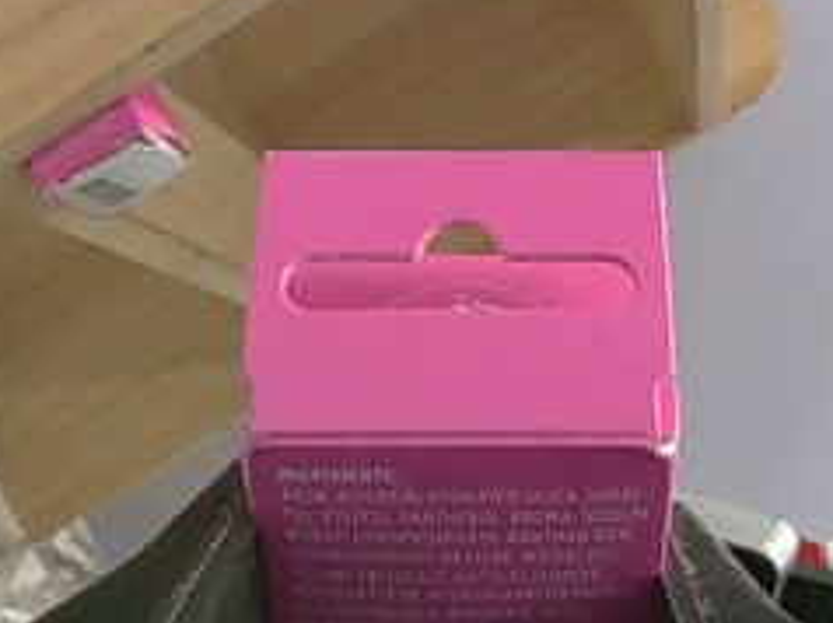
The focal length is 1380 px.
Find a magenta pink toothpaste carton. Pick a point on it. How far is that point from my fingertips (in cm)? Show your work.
Where the fingertips would meet: pixel (485, 536), depth ≈ 14.9 cm
Magenta pink toothpaste carton: pixel (120, 155), depth ≈ 35.1 cm
Forward = object depth - fingertip depth = 35.1 - 14.9 = 20.2 cm
Right of the fingertips ≈ -10.2 cm
Down from the fingertips ≈ -7.2 cm
Total distance = sqrt(forward^2 + right^2 + down^2) = sqrt(20.2^2 + (-10.2)^2 + (-7.2)^2) = 23.7 cm
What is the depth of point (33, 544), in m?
0.733
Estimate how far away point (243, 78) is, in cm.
73.8
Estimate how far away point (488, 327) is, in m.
0.122
